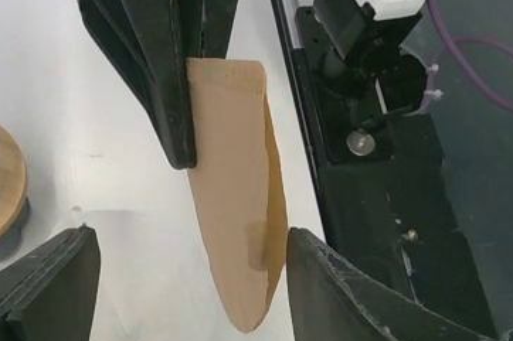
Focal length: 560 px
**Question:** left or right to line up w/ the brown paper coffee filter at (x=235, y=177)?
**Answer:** right

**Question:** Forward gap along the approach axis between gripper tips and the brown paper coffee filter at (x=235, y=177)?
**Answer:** 2.5 cm

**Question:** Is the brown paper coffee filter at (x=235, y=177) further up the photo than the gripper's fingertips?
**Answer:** yes

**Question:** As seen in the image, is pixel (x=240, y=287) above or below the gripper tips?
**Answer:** below

